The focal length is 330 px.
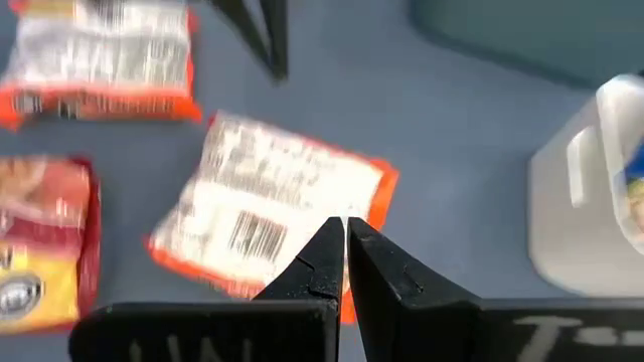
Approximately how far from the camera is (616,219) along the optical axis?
17.7 cm

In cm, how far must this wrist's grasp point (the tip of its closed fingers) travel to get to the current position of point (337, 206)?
9.4

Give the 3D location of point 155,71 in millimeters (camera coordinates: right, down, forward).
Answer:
(-118, -77, 234)

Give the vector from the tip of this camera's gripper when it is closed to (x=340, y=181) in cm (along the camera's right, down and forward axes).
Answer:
(0.2, -1.7, 10.1)

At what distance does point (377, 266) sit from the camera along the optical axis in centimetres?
7.1

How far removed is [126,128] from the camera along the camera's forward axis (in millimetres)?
245

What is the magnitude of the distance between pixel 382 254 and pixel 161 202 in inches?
7.50

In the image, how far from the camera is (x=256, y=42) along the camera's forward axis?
0.626 feet

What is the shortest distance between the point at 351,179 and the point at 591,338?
17.8cm

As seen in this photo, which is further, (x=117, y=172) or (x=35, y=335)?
(x=117, y=172)

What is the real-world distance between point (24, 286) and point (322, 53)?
0.27 metres

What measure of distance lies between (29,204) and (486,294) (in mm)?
288

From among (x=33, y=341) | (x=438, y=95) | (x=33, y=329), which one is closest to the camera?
(x=33, y=329)

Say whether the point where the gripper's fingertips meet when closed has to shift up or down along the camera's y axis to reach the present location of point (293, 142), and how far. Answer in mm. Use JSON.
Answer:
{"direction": "up", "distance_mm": 43}

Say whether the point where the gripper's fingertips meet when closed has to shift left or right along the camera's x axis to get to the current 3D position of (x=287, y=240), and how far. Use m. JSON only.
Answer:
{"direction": "left", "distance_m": 0.030}

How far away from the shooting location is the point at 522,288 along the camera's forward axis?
233 mm

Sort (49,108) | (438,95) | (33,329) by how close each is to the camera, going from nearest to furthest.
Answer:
(33,329), (49,108), (438,95)

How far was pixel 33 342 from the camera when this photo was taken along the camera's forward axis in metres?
0.18

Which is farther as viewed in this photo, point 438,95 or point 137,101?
point 438,95

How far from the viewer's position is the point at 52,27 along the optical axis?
0.23 m

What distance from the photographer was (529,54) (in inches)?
12.66

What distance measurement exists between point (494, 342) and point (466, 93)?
1.045 ft

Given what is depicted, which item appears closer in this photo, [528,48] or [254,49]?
[254,49]

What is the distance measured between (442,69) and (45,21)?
331 millimetres

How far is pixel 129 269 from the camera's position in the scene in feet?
0.66

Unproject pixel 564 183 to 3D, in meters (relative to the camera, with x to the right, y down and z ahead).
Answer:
(0.170, 0.003, 0.228)

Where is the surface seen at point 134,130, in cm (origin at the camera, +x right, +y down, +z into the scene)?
(-14.0, -3.6, 24.5)
